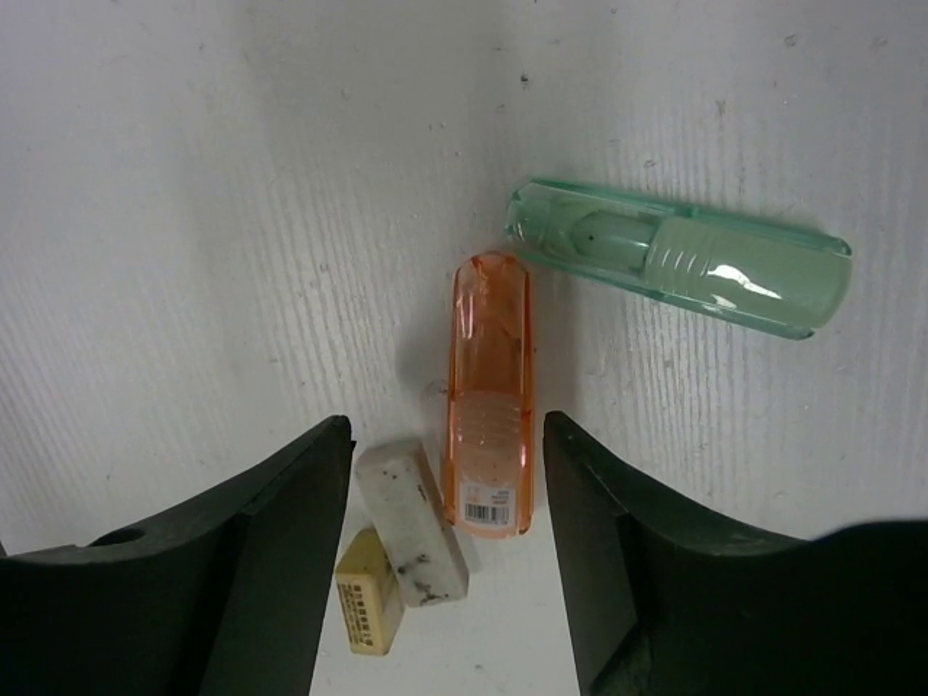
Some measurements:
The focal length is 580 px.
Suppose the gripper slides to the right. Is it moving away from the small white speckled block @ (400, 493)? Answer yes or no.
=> yes
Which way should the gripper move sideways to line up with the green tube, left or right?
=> right
